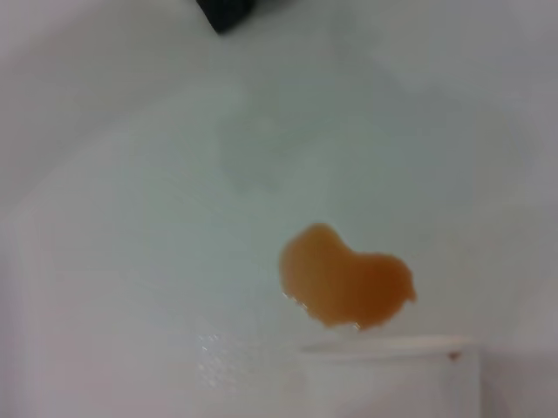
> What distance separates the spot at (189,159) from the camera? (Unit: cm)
29.4 centimeters, roughly.
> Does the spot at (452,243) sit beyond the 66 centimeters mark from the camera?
Nope.
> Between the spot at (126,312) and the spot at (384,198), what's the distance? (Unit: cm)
Close to 14.6 centimeters.
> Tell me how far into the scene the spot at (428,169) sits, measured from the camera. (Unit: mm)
286 millimeters or so.
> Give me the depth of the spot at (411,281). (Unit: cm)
That's 26.6 centimeters.
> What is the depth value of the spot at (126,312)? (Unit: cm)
Approximately 26.9 centimeters.
